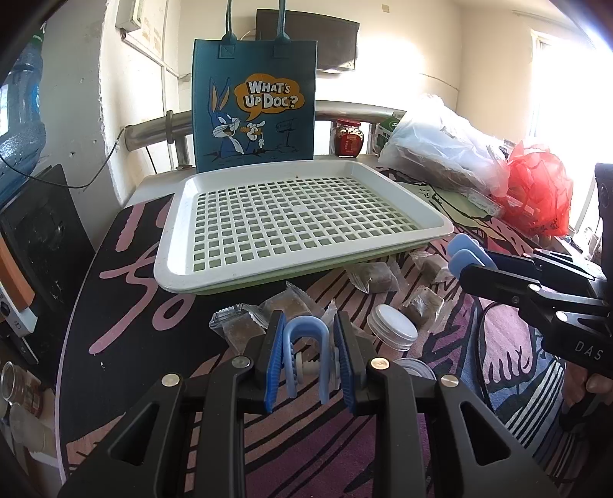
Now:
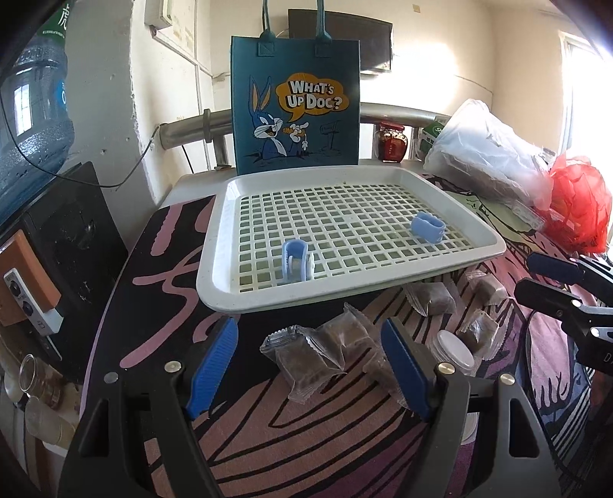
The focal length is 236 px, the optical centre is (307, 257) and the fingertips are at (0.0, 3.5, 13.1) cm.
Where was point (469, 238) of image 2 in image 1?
[417, 222]
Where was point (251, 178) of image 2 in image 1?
[207, 176]
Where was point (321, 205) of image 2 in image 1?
[272, 198]
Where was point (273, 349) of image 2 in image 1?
[220, 324]
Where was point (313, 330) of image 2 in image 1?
[257, 306]
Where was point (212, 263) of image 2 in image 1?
[167, 251]
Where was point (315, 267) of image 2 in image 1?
[262, 253]
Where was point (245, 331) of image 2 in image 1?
[198, 312]
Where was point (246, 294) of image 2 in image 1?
[195, 275]
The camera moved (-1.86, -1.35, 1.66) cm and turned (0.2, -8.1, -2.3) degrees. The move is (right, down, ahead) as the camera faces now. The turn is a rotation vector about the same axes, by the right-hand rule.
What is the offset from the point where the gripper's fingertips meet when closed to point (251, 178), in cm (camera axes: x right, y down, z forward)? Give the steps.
In image 1: (207, 176)
Lens distortion: too large to triangulate
Estimated depth ≈ 33.5 cm
Right of the camera ≈ -8.6 cm
Down from the camera ≈ -11.9 cm
Offset = (right, down, depth) - fingertips = (-8.6, -11.9, 33.5) - (0.0, 3.5, 13.1) = (-8.6, -15.4, 20.4) cm
Between the fingers? no
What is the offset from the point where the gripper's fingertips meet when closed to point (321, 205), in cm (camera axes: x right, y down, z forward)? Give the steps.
In image 1: (272, 198)
Lens distortion: too large to triangulate
Estimated depth ≈ 30.6 cm
Right of the camera = (x - centre x) × depth / focal length = (321 - 307) × 30.6 / 236 = 1.8 cm
Down from the camera = (y - centre y) × depth / focal length = (205 - 257) × 30.6 / 236 = -6.7 cm
Offset = (right, down, depth) - fingertips = (1.8, -6.7, 30.6) - (0.0, 3.5, 13.1) = (1.8, -10.2, 17.5) cm
Between the fingers? no
